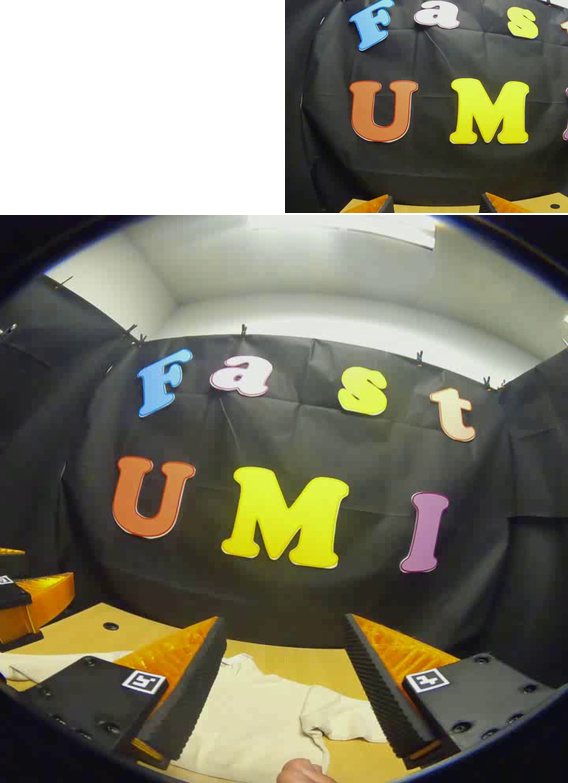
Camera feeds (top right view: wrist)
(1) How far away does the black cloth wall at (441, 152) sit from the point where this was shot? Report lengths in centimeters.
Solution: Approx. 68.4 centimeters.
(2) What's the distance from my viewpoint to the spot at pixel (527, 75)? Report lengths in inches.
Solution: Approx. 27.4 inches.
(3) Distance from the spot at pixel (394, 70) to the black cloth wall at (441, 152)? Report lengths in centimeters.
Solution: Approx. 44.4 centimeters.
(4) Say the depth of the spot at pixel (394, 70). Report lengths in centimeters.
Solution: Approx. 75.1 centimeters.
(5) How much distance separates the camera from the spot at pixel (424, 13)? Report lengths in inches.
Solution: Approx. 29.9 inches.
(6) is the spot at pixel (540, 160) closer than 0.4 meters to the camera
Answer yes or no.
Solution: No.
